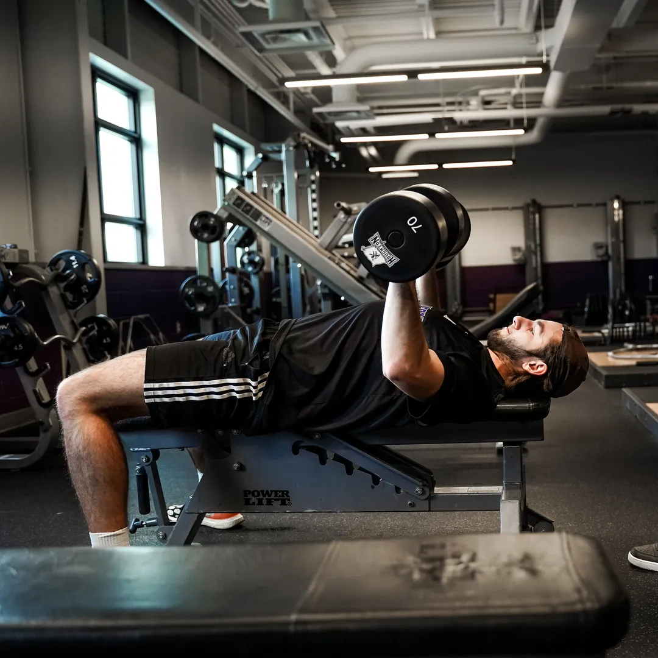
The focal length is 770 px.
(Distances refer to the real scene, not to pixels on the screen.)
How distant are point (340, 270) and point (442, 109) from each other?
173 inches

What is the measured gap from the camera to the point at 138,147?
266 inches

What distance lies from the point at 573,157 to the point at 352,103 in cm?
488

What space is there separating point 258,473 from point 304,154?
211 inches

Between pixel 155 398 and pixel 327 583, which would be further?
pixel 155 398

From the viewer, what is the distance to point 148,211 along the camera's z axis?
6887 mm

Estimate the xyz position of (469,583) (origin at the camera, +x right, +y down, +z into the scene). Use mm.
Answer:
(130, 236, 708)

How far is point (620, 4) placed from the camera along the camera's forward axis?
531 cm

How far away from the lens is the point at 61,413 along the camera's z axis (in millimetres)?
1852

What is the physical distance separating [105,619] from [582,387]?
16.3 ft

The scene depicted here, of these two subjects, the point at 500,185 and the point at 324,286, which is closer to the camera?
the point at 324,286

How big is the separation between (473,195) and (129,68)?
683 cm

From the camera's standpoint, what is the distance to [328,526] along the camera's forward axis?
97.6 inches

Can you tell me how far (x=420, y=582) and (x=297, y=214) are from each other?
6486 mm

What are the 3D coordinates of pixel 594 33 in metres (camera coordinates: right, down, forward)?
(2.05, -2.28, 5.92)

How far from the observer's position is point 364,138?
805 cm

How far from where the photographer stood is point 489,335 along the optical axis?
76.2 inches

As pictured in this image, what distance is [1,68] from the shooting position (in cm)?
473

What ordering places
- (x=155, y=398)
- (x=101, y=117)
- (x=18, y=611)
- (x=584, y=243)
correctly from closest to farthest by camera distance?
(x=18, y=611)
(x=155, y=398)
(x=101, y=117)
(x=584, y=243)

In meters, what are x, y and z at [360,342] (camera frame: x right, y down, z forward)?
(0.08, 0.03, 1.84)

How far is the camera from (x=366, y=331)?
6.07 feet

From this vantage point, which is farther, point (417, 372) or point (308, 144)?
point (308, 144)

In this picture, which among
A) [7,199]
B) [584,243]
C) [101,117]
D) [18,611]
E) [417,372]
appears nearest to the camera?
[18,611]
